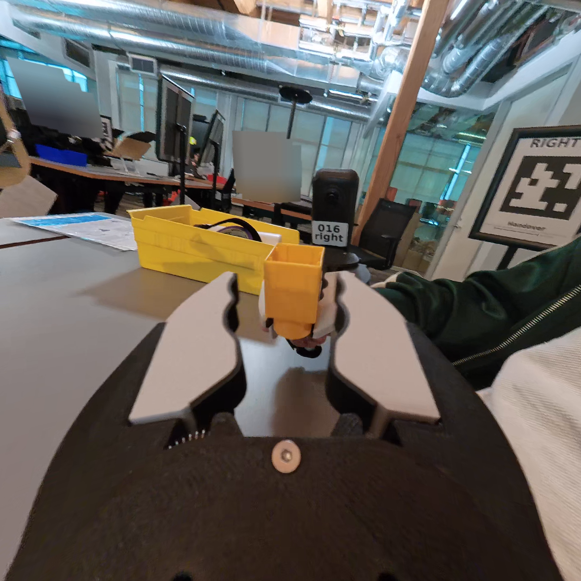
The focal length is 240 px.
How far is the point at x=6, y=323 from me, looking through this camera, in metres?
The depth is 0.262 m.
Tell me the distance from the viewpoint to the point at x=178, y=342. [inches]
The point at x=178, y=342 sits about 3.2 in away.
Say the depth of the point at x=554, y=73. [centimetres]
Around 229.9 cm.
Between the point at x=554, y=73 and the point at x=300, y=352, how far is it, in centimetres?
Roughly 382.5 cm in a straight line.
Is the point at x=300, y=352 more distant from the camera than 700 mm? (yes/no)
No.
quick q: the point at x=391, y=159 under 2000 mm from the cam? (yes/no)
No.
